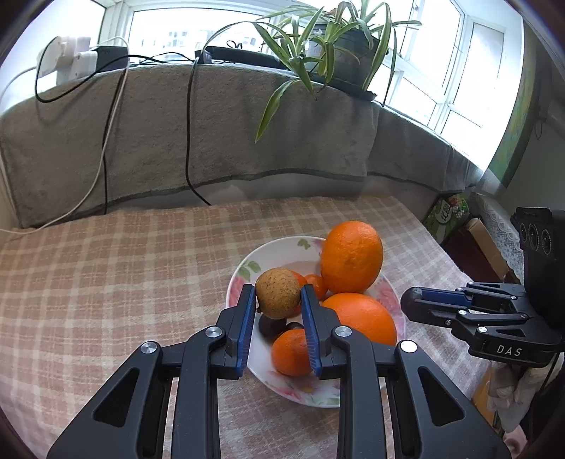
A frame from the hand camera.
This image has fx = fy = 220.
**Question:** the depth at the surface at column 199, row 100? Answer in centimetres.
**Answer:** 21.7

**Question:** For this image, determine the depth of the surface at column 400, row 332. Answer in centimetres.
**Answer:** 17.7

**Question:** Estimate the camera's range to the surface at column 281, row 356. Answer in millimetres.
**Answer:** 133

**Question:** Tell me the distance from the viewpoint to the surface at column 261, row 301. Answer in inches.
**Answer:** 4.6

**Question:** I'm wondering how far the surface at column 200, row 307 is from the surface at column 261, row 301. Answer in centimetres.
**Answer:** 10.4

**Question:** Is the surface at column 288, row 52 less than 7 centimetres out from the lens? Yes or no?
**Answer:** No.

